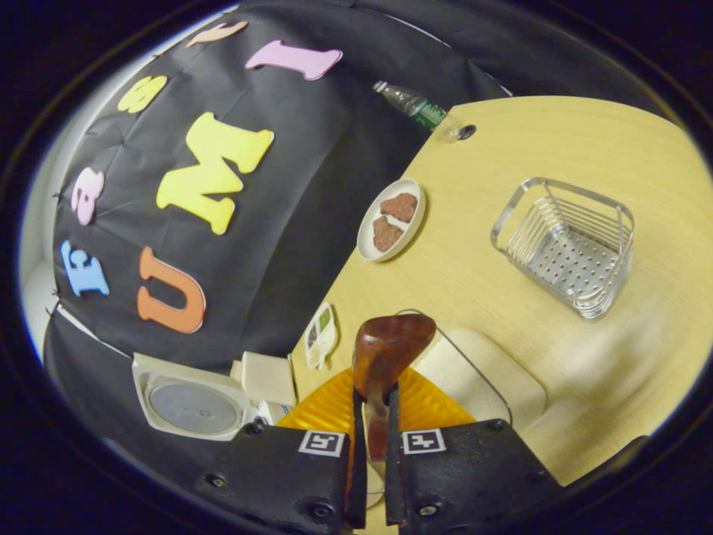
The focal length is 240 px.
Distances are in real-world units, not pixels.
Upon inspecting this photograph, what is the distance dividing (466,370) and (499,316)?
75 mm

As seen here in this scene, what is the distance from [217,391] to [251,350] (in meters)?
0.531

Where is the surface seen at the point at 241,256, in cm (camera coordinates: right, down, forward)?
(-35.4, -3.9, 67.2)

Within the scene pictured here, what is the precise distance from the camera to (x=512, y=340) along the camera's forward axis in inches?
7.61

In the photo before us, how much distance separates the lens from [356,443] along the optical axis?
6.3cm

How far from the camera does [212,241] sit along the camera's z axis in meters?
0.636

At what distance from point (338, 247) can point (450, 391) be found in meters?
0.568

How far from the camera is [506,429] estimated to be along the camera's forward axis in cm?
5.2

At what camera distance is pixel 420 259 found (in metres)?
0.385

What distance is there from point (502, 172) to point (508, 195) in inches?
2.22

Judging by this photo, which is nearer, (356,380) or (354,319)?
(356,380)

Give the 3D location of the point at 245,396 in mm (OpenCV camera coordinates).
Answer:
(-197, 248, 320)

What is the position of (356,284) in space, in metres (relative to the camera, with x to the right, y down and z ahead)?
(0.001, 0.045, 0.541)

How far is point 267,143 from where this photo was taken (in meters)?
0.553

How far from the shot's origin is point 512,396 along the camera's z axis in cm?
15.3

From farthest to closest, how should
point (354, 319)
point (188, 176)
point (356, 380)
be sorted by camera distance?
point (188, 176) > point (354, 319) > point (356, 380)

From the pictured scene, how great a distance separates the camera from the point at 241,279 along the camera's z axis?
2.286 ft

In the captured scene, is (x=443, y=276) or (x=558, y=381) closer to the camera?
(x=558, y=381)

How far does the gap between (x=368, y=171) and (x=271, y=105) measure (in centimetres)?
38.3

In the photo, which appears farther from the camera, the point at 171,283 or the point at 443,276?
the point at 171,283

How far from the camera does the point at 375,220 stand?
1.836 feet

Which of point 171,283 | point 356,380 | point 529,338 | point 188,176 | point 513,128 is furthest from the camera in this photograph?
point 171,283

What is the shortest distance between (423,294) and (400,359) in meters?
0.277
